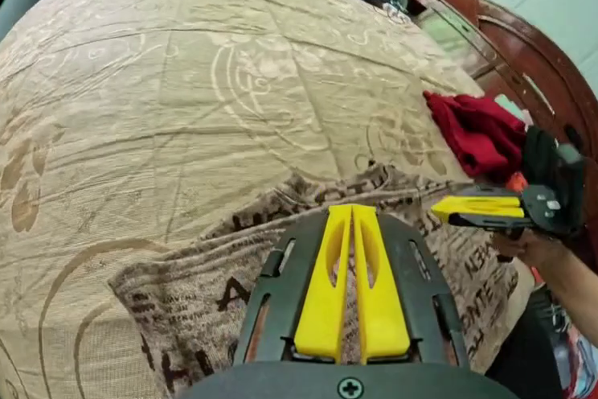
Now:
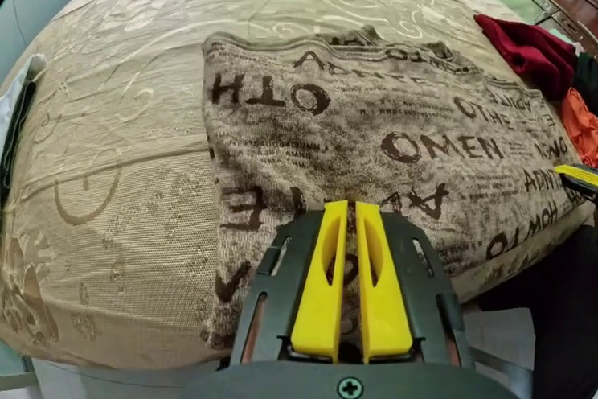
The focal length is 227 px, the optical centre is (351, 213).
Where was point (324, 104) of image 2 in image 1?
hidden
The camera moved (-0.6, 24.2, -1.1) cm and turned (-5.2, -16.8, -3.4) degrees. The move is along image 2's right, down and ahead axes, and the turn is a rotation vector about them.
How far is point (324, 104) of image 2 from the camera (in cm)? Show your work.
In image 1: hidden, so can't triangulate
Depth by eye ≈ 19.8 cm
